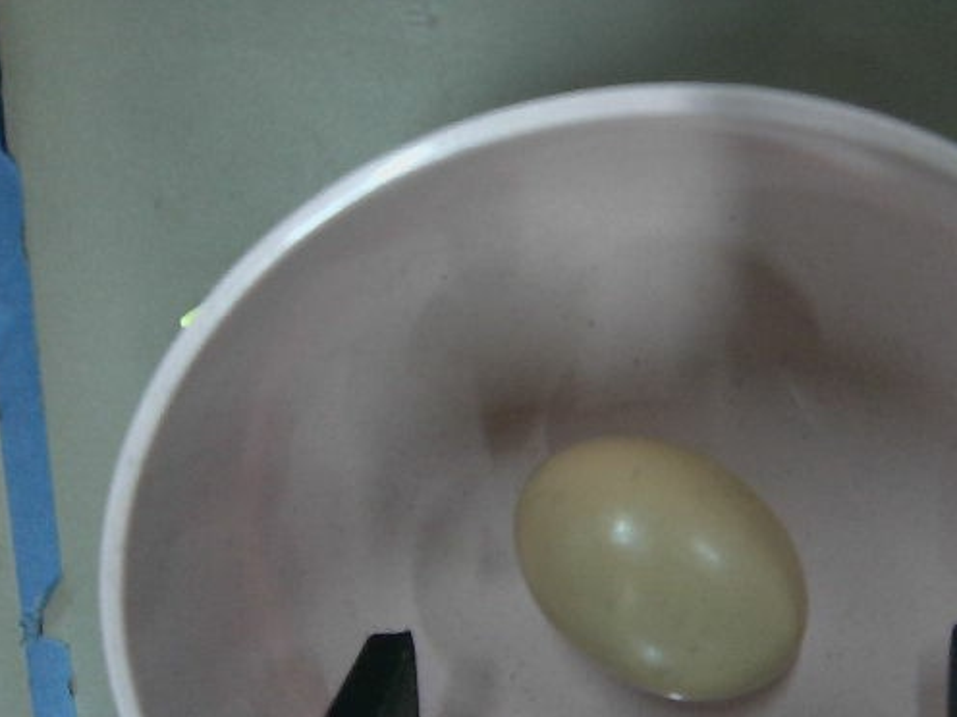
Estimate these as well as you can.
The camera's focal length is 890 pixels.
Q: lateral offset of the bowl at pixel (792, 288) from the end effector's fingertips. Measure in m. Digits only. Positive means right.
Answer: +0.021
What is the full left/right, up/down, forward/back move of the jaws toward the egg at pixel (660, 563) (m)? Digits only. Use signs: + is right and down and forward.
Answer: [-0.003, -0.019, -0.005]
What vertical offset, in the gripper frame, lies between the bowl at pixel (792, 288) and the gripper's approach axis (m)? Digits only. Positive means down.
Answer: -0.065
Looking down the gripper's axis, how far ahead of the tips is the bowl at pixel (792, 288) (m)? Digits only.
Answer: 0.011
